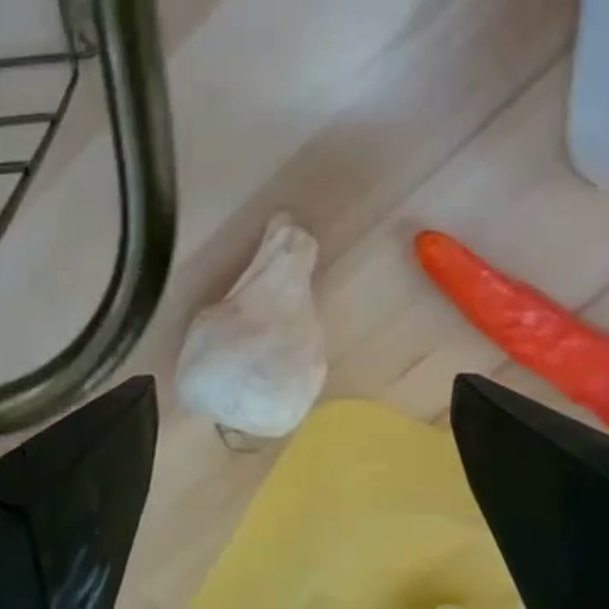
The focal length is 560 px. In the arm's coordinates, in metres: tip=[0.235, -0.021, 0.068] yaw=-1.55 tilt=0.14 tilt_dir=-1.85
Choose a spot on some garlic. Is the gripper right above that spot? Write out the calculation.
Garlic: pixel (252, 356)
Where the gripper would land: (252, 276)
Offset right in the image ≈ -0.002 m
Offset up in the image ≈ -0.020 m
Image right, in the arm's axes = (cos(yaw), sin(yaw)) = (cos(-1.55), sin(-1.55)) = (0.021, -1.000)
Image up, in the arm's axes = (-sin(yaw), cos(yaw)) = (1.000, 0.021)
Move = offset right × image right + offset up × image up = -0.002 × (0.021, -1.000) + (-0.020) × (1.000, 0.021) = (-0.020, 0.002) m
Target = tip + move = (0.235, -0.021) + (-0.020, 0.002) = (0.215, -0.019) m
Length of the move = √((-0.020)² + 0.002²) = 0.02010 m
Lined up (within 0.02 m)? 0.02010 ≥ 0.02, so no
